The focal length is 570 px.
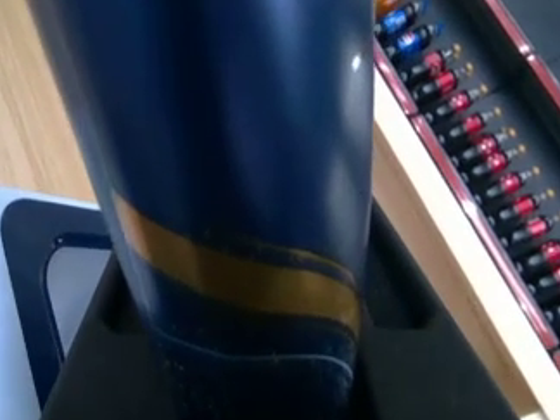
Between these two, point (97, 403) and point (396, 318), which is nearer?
point (97, 403)

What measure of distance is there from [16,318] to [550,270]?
70.36 inches

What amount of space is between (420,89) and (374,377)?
6.086 feet

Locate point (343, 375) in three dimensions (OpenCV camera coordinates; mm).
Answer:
(7, 20, 69)

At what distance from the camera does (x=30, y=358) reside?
0.106m

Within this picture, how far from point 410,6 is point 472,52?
0.272 metres

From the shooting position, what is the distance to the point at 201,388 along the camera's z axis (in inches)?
2.56

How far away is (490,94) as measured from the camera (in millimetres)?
1827

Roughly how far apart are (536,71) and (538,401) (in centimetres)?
165.7

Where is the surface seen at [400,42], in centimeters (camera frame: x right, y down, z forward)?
(40.2, -56.9, 195.5)

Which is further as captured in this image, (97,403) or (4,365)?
(4,365)

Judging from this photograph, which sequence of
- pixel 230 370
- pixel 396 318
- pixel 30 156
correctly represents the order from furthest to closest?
1. pixel 30 156
2. pixel 396 318
3. pixel 230 370

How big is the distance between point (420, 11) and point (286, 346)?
6.804 ft

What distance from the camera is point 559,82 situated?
1.818 m

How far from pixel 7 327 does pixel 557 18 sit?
2.100 m

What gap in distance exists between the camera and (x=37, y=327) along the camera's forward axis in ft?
0.369

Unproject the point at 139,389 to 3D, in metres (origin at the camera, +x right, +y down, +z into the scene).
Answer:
(-0.018, 0.022, 0.069)

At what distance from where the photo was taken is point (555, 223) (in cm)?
173.5

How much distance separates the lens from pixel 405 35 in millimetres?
1954

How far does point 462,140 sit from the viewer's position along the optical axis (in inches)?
69.75

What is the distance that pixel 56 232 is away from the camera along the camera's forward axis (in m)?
0.133

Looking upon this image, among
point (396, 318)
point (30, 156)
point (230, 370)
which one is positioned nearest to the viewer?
point (230, 370)
